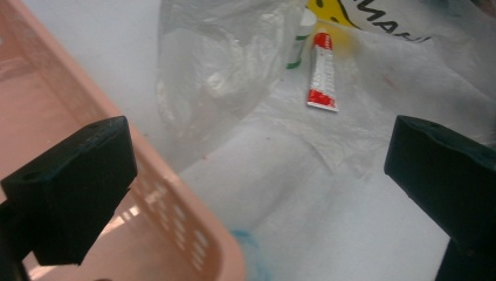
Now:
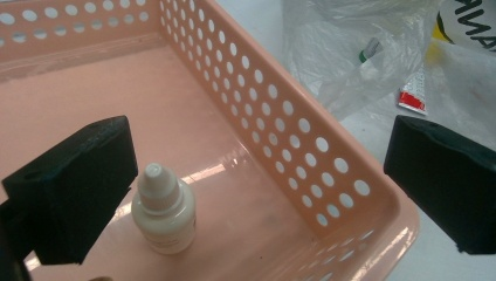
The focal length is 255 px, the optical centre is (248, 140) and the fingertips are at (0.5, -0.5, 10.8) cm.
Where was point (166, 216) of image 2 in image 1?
out of view
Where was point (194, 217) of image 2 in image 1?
out of view
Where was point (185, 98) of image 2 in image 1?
[52, 134]
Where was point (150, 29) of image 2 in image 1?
[11, 54]
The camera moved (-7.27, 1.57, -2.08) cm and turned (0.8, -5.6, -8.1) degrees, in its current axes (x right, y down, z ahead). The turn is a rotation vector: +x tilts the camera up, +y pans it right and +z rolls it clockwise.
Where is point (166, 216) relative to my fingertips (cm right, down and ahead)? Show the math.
Match in image 1: out of view, so can't triangulate
Depth ≈ 11.3 cm
Right of the camera = (x − centre x) × depth / focal length = (166 − 248) × 11.3 / 255 = -3.6 cm
Down from the camera = (y − centre y) × depth / focal length = (216 − 140) × 11.3 / 255 = 3.4 cm
From the fingertips = (right, down, depth) − fingertips = (-3.6, 3.4, 11.3) − (0.5, -0.5, 10.8) = (-4.1, 3.9, 0.5) cm
Is that point where the fingertips would close? no
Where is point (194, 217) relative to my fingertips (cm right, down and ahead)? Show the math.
Match in image 1: out of view, so can't triangulate
Depth ≈ 13.2 cm
Right of the camera = (x − centre x) × depth / focal length = (194 − 248) × 13.2 / 255 = -2.8 cm
Down from the camera = (y − centre y) × depth / focal length = (217 − 140) × 13.2 / 255 = 4.0 cm
From the fingertips = (right, down, depth) − fingertips = (-2.8, 4.0, 13.2) − (0.5, -0.5, 10.8) = (-3.3, 4.5, 2.4) cm
Is that point where the fingertips would close? no
